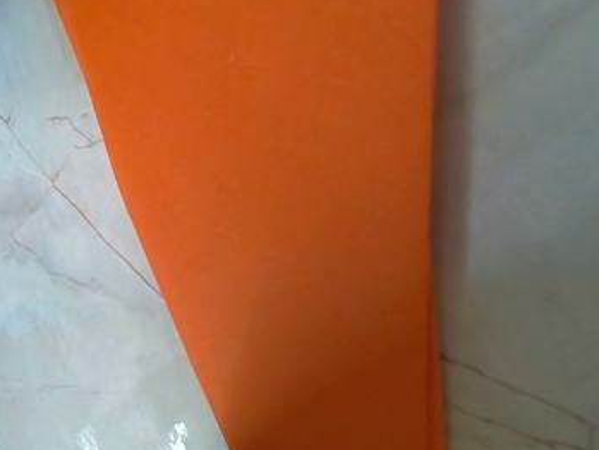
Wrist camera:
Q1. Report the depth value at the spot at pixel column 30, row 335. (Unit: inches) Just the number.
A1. 4.9

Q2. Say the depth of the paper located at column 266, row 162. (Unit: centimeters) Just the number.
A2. 7.2

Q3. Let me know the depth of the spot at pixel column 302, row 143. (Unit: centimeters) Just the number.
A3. 6.8

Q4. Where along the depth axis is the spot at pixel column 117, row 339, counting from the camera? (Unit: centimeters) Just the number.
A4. 10.3

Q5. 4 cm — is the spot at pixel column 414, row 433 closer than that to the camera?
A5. No

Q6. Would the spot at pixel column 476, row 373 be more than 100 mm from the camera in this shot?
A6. No

